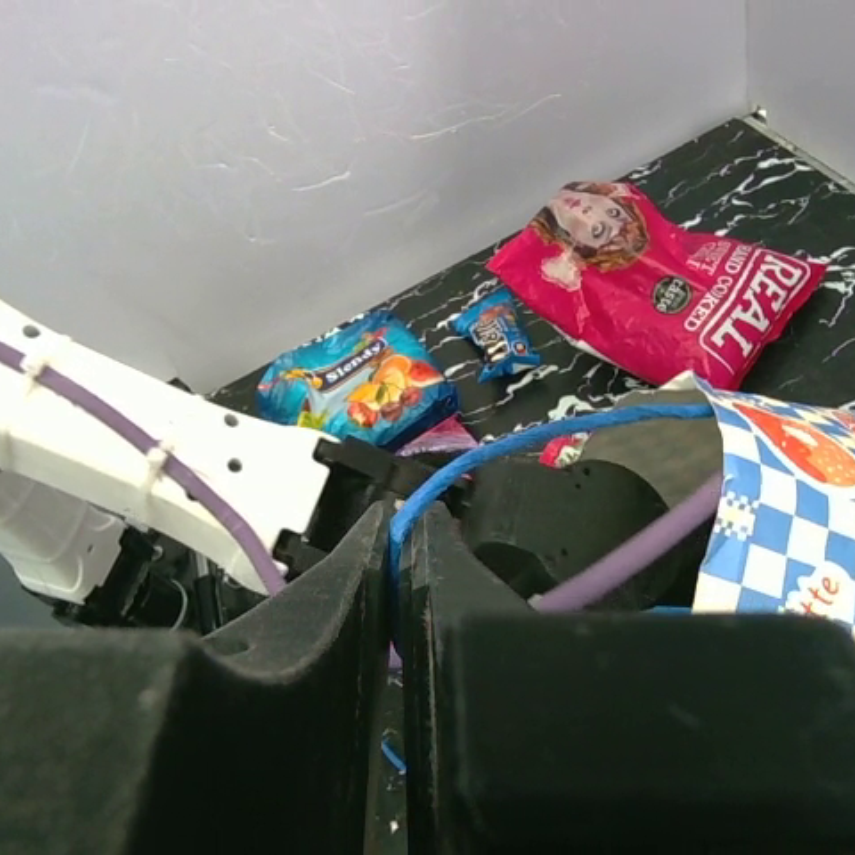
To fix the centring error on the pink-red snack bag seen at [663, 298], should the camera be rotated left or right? right
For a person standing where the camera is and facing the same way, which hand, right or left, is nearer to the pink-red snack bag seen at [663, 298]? right
